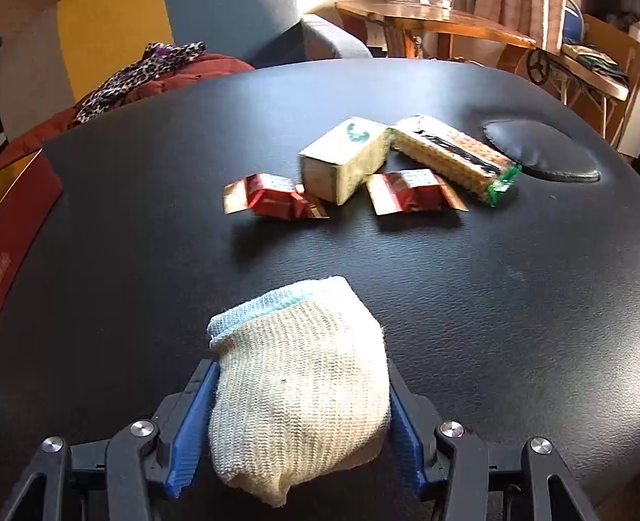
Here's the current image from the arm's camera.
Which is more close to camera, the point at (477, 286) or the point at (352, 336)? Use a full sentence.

Measured from the camera, the closer of the point at (477, 286) and the point at (352, 336) is the point at (352, 336).

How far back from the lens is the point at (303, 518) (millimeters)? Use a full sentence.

The distance between the lens and the point at (303, 518) is 96 mm.

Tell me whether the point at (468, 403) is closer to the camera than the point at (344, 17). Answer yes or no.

yes

